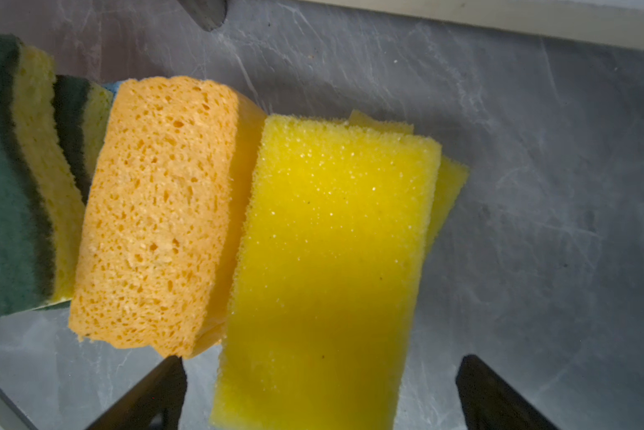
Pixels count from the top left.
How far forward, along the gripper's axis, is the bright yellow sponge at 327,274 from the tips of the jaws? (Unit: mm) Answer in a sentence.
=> The approach-axis offset between the TCP and the bright yellow sponge at 327,274 is 19 millimeters.
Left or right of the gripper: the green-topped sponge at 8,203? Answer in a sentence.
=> From the hand's current position, the green-topped sponge at 8,203 is to the left.
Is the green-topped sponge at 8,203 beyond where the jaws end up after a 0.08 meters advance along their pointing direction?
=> No.
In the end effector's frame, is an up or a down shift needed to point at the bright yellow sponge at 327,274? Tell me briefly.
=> Go up.
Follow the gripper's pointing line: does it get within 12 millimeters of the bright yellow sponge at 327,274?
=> No.
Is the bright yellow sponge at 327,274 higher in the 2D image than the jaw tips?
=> Yes.
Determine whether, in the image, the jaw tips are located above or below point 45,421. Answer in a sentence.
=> In the image, the jaw tips are above point 45,421.
